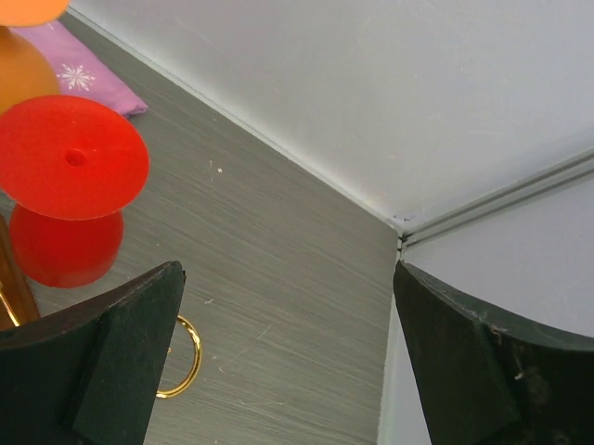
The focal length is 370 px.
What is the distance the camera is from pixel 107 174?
20.0 cm

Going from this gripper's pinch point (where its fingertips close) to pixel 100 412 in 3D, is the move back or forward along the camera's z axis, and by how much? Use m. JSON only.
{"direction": "back", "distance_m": 0.062}

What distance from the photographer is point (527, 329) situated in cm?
7.9

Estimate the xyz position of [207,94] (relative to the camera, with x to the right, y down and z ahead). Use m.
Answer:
(-0.145, -0.228, 0.623)

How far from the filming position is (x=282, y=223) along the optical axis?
61.1 centimetres

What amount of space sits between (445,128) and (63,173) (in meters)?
0.549

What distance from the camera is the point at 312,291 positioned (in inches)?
23.35

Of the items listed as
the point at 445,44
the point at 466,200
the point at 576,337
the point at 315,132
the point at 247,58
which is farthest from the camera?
the point at 466,200

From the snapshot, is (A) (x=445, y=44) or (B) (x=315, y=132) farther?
(B) (x=315, y=132)

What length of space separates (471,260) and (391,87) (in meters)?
0.340

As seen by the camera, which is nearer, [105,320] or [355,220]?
[105,320]

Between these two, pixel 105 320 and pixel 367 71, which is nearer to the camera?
pixel 105 320

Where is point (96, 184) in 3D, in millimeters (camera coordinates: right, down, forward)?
(-106, -23, 195)

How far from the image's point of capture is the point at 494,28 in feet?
1.467

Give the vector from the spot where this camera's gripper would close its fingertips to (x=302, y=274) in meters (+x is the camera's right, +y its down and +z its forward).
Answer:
(0.019, 0.061, 0.445)

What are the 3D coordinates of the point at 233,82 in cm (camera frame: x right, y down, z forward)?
(-9.7, -23.9, 60.4)

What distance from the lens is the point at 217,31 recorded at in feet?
1.760

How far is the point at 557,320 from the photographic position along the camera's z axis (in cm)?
48.7

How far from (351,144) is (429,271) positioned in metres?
0.300

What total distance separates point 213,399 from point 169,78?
0.491 m

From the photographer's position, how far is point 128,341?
101 millimetres

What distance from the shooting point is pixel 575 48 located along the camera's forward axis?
0.444m

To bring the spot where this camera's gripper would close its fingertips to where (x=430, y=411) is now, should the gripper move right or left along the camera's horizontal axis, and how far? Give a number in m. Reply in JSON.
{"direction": "right", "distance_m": 0.045}

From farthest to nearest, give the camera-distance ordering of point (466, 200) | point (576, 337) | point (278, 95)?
point (466, 200) → point (278, 95) → point (576, 337)

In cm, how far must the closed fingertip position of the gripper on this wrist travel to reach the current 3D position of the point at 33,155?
14.4

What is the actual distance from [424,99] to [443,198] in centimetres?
23.1

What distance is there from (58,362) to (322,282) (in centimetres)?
55.3
